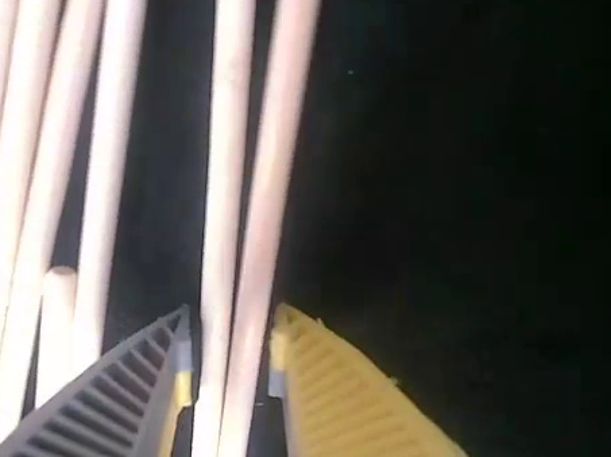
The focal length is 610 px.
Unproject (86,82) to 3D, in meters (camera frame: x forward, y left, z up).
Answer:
(0.114, 0.041, 0.028)

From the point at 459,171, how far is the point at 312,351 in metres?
0.043

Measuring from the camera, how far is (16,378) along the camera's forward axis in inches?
5.34

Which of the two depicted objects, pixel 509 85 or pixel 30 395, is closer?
pixel 509 85

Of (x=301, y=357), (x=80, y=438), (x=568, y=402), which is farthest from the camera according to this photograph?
(x=568, y=402)

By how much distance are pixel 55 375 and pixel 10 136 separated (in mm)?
55

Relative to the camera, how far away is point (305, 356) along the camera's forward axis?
0.111 m

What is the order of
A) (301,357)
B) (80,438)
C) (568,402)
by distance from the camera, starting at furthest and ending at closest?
(568,402)
(301,357)
(80,438)

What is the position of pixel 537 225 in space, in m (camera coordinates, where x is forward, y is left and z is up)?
(0.123, -0.045, 0.000)

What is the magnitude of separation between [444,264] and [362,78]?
0.135 feet

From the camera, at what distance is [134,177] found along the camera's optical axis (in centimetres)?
12.1

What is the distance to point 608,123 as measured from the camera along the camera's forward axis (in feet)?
0.378

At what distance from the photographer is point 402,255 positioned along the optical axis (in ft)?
0.409

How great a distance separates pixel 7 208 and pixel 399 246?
0.261 feet

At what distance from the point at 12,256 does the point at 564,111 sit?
112 millimetres

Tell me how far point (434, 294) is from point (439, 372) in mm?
20

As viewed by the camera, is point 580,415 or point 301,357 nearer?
point 301,357

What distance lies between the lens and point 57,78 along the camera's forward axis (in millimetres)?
113

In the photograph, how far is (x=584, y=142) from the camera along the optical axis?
0.116 m

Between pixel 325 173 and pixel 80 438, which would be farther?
pixel 325 173

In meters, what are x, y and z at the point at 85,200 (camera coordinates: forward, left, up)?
(0.123, 0.045, 0.006)

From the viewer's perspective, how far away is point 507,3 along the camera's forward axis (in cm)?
10.7

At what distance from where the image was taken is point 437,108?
0.371ft
